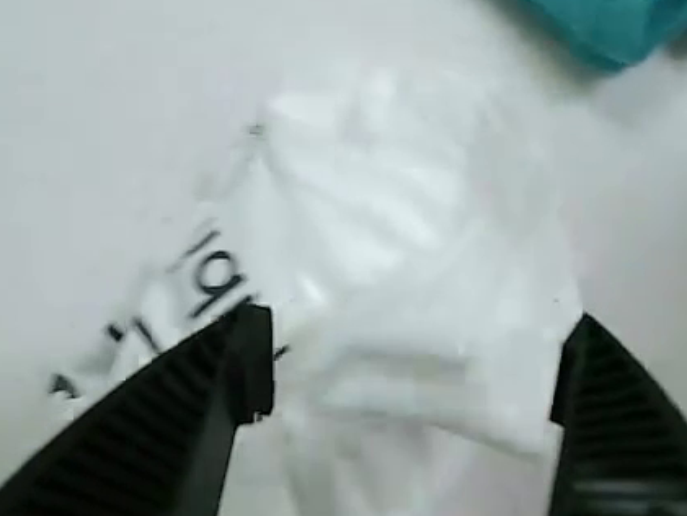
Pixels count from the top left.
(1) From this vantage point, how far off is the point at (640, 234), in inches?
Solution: Estimated at 9.3 inches.
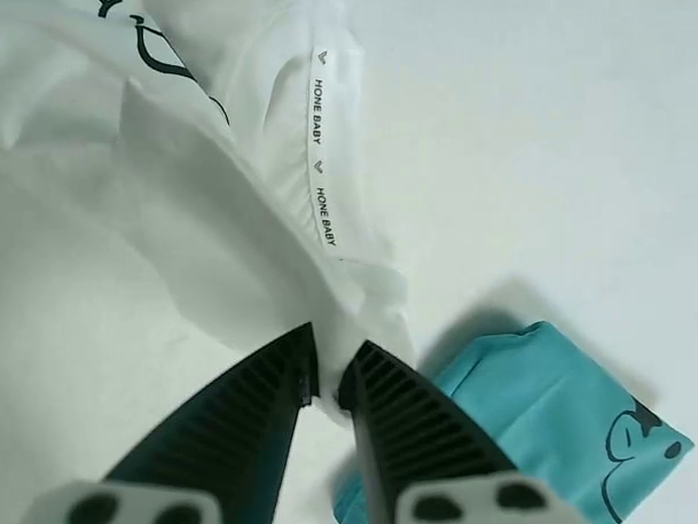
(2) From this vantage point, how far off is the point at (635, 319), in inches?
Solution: Estimated at 11.4 inches.
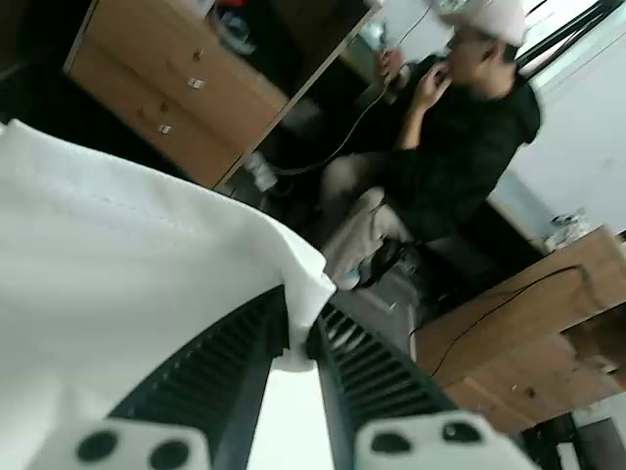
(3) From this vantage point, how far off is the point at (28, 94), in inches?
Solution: Estimated at 48.7 inches.
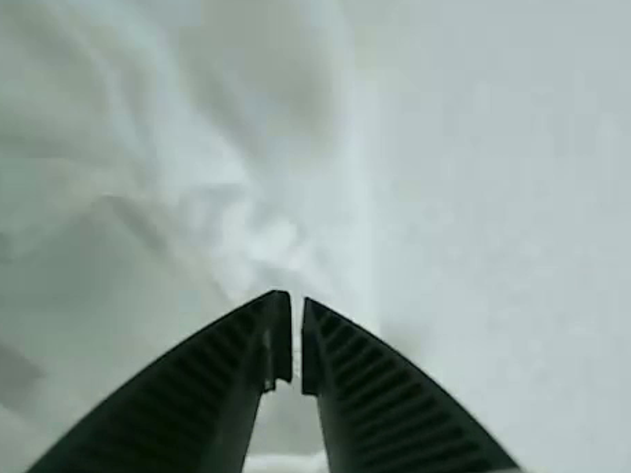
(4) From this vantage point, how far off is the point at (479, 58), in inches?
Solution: Estimated at 5.8 inches.
